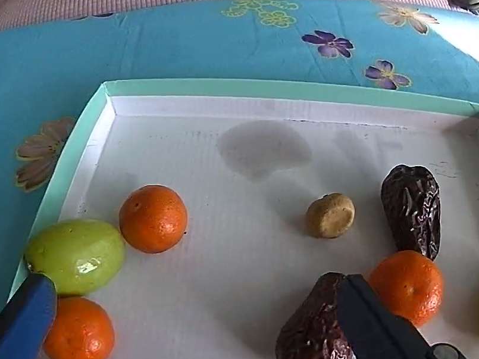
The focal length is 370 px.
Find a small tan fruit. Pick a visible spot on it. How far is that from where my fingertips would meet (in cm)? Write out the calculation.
Where the fingertips would meet: at (195, 277), depth ≈ 12.9 cm
Small tan fruit: at (328, 218), depth ≈ 17.7 cm
Ahead = object depth - fingertip depth = 17.7 - 12.9 = 4.8 cm
Right of the fingertips ≈ 6.9 cm
Down from the fingertips ≈ -1.6 cm
Total distance = sqrt(ahead^2 + right^2 + down^2) = sqrt(4.8^2 + 6.9^2 + (-1.6)^2) = 8.6 cm
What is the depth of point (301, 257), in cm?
18.5
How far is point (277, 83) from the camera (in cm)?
22.9
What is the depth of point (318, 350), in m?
0.128
